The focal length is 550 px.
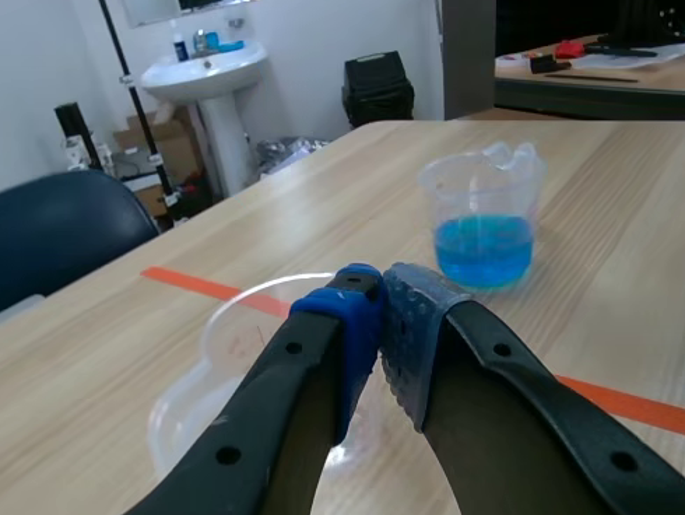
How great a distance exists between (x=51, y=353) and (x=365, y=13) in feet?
7.86

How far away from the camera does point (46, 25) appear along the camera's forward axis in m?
2.14

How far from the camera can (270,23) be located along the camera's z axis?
250.6cm

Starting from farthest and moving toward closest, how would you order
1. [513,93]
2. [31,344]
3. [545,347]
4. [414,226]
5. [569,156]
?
1. [513,93]
2. [569,156]
3. [414,226]
4. [31,344]
5. [545,347]

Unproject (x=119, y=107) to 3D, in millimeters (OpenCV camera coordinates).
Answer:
(-983, -660, 2438)

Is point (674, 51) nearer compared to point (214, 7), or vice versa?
point (674, 51)

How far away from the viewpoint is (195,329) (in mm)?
449

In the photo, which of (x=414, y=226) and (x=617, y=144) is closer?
(x=414, y=226)

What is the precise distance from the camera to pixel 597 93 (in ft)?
2.81

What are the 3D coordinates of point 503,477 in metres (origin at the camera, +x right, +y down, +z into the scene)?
(0.022, 0.030, 0.074)

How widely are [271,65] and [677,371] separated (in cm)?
250.3

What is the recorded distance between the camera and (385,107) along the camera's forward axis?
2439 millimetres

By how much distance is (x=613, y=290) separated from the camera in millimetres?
402

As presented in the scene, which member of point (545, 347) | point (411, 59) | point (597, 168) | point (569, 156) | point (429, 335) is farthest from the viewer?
point (411, 59)

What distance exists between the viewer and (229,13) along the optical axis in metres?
2.48

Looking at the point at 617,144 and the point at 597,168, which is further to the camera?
the point at 617,144

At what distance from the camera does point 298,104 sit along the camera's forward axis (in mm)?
2657

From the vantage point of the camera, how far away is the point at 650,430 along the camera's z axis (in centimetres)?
28.2

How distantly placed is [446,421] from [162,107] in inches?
105.40

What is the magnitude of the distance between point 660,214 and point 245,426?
525mm

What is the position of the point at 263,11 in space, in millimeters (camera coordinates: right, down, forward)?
(-350, -1079, 2487)

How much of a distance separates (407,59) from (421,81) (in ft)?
0.40

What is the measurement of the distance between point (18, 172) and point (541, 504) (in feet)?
7.70
